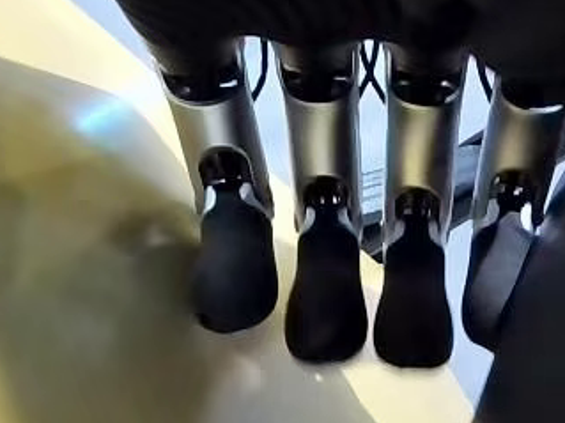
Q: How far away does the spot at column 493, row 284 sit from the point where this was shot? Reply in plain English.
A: The estimated depth of the spot at column 493, row 284 from the camera is 101 millimeters.
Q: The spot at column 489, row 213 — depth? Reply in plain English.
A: The camera sees the spot at column 489, row 213 at a depth of 114 millimeters.
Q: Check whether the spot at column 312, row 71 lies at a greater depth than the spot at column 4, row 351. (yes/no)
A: Yes.
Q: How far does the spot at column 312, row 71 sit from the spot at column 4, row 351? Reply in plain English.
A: distance from the spot at column 4, row 351 to the spot at column 312, row 71 is roughly 68 millimeters
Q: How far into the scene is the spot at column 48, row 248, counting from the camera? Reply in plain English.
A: Looking through the camera, the spot at column 48, row 248 is about 103 millimeters away.
